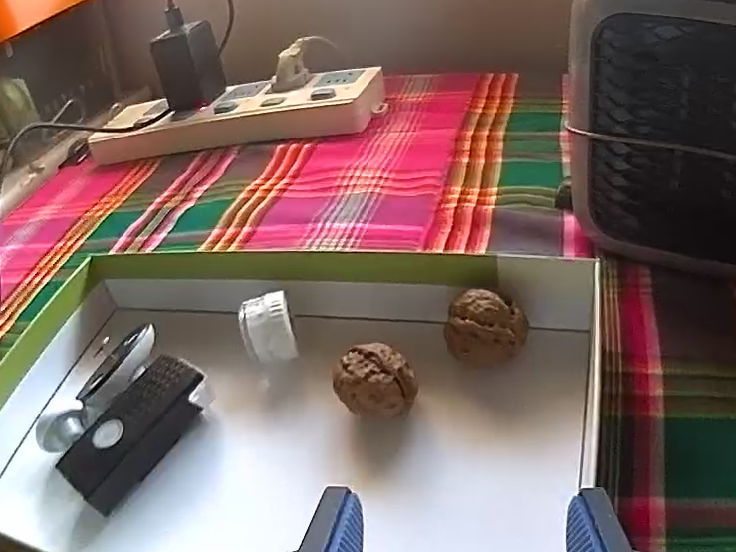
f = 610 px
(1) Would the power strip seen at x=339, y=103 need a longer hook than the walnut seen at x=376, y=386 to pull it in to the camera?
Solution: Yes.
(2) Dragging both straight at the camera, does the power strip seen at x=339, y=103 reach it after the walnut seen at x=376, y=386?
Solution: Yes.
